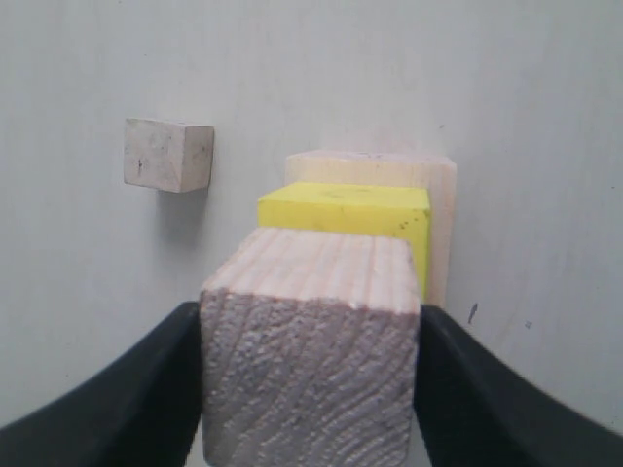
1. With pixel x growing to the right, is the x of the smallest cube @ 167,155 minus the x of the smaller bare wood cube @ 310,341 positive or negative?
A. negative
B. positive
A. negative
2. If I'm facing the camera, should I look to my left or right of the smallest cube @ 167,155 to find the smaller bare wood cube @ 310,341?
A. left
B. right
A. left
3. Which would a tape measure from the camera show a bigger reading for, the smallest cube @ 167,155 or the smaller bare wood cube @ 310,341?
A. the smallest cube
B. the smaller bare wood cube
A. the smallest cube
